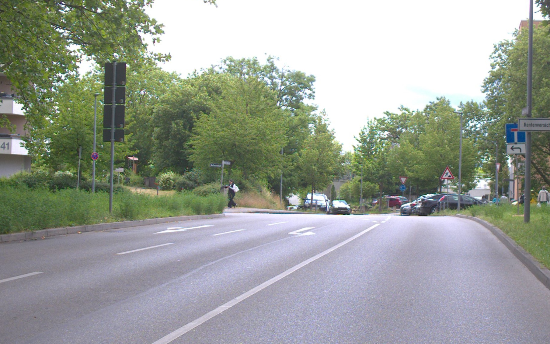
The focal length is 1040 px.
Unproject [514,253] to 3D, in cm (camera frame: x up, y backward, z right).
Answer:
(-142, -1836, 421)

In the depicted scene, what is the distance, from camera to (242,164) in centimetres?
6582

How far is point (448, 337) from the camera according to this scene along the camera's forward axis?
9.22m

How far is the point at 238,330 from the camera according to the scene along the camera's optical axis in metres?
9.34

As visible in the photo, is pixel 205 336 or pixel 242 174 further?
pixel 242 174

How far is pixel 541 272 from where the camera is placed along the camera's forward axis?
46.6ft

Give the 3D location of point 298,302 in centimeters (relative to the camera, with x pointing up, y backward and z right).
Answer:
(-139, -1120, 25)

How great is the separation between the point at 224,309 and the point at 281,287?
77.0 inches

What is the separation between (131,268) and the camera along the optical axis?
47.2 feet

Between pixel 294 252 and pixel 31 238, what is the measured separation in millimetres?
5397

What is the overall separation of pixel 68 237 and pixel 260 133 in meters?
46.4

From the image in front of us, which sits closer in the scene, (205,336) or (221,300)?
(205,336)

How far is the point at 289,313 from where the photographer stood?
10.4 m

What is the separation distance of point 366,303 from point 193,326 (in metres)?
2.37

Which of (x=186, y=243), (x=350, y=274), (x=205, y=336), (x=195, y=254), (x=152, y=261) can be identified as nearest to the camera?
(x=205, y=336)

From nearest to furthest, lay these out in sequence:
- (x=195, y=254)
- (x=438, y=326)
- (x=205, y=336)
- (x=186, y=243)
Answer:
(x=205, y=336)
(x=438, y=326)
(x=195, y=254)
(x=186, y=243)

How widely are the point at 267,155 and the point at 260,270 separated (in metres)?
52.7

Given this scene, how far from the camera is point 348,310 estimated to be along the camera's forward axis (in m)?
10.6

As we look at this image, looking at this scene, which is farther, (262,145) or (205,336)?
(262,145)

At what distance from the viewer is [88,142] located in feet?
193

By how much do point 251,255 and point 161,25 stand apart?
6.58 metres

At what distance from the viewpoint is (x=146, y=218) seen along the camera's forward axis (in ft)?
87.8

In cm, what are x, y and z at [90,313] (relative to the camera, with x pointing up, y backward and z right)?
(-140, -1042, -184)
